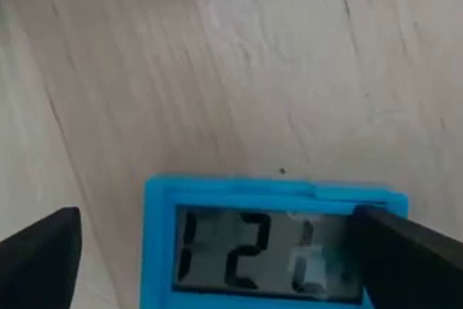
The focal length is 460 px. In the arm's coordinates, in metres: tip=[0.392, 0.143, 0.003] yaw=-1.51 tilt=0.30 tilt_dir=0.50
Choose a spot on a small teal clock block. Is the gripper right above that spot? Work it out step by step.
Small teal clock block: at (273, 250)
Where the gripper would land: (224, 223)
Gap right in the picture ≈ 0.013 m
Gap up in the picture ≈ -0.007 m
Picture right, in the arm's axes = (cos(yaw), sin(yaw)) = (cos(-1.51), sin(-1.51)) = (0.061, -0.998)
Picture up, in the arm's axes = (-sin(yaw), cos(yaw)) = (0.998, 0.061)
Move = gap right · picture right + gap up · picture up = 0.013 · (0.061, -0.998) + (-0.007) · (0.998, 0.061) = (-0.006, -0.013) m
New position = tip + move = (0.392, 0.143) + (-0.006, -0.013) = (0.386, 0.130) m
Distance to move = √((-0.006)² + (-0.013)²) = 0.014 m
Lined up (within 0.02 m)? 0.014 < 0.02, so yes
